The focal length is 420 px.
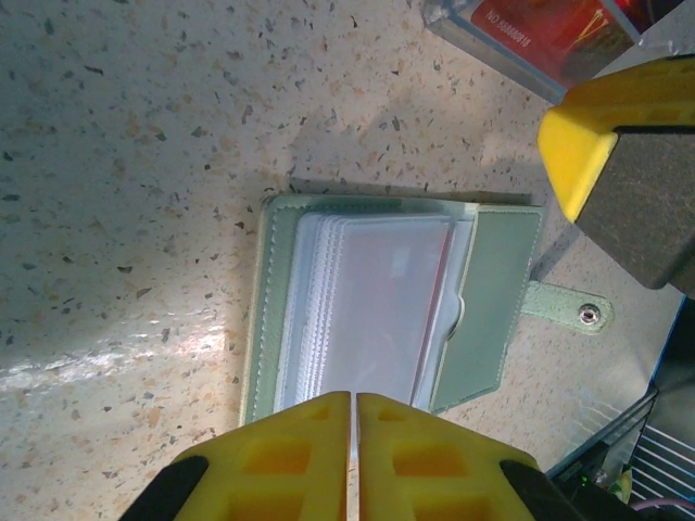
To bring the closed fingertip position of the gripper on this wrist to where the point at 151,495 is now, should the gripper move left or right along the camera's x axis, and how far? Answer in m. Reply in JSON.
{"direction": "left", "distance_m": 0.027}

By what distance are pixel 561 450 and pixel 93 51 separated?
0.459 metres

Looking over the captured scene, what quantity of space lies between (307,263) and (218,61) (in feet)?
0.185

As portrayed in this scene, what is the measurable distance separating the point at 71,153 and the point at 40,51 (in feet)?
0.063

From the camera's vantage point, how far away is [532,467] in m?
0.061

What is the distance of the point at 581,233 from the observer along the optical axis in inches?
10.63

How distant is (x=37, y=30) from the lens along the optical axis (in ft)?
0.258

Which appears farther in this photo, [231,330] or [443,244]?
[443,244]

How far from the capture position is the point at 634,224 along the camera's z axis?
132 mm

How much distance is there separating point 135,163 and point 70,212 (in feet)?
0.057

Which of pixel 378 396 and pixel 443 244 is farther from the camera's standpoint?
pixel 443 244

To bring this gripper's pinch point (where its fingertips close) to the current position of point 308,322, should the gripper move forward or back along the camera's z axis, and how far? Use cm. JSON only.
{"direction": "forward", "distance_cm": 3.5}

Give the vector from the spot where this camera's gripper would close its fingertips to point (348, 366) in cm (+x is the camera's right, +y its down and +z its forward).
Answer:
(-0.1, 0.2, 5.0)

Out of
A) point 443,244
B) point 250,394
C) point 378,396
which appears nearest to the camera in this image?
point 378,396

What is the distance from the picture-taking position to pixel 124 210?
0.319ft

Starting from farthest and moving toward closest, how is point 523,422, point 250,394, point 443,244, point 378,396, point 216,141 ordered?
point 523,422 > point 443,244 > point 250,394 > point 216,141 > point 378,396

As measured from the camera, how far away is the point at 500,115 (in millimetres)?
177

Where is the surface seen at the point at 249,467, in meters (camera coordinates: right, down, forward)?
(-0.015, 0.032, 0.066)

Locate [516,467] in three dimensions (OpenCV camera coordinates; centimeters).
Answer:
(2.5, 3.0, 6.1)

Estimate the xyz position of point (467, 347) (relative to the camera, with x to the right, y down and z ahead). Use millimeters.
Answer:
(58, 43, 205)

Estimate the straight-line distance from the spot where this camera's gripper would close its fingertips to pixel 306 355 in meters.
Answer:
0.041

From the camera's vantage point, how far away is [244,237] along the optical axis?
11.9 centimetres

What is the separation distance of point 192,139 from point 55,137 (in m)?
0.028

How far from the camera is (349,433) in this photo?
0.073 metres

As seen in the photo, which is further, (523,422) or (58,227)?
(523,422)

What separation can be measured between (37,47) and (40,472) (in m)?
0.097

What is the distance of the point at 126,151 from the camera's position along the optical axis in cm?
9.4
